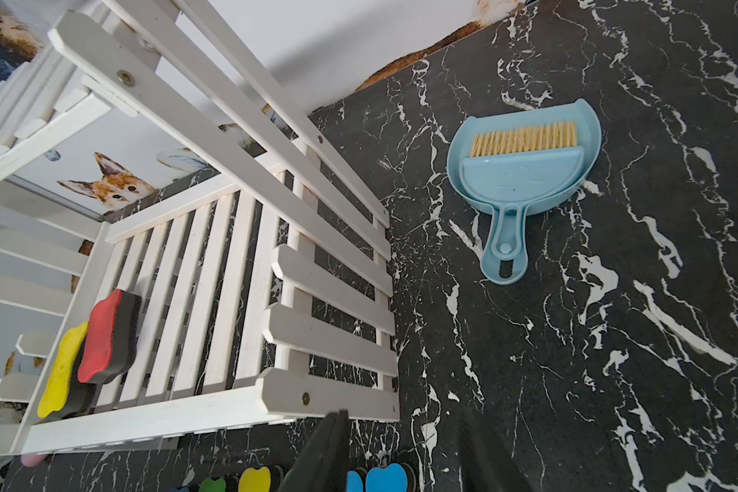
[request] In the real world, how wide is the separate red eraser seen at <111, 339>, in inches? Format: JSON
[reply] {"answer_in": 1.7}
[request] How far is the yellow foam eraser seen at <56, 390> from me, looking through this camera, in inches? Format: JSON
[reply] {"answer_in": 11.6}
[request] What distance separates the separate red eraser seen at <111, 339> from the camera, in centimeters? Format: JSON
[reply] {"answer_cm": 29.0}
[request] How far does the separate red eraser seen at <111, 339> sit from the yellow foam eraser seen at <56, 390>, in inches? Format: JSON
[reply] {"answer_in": 2.6}
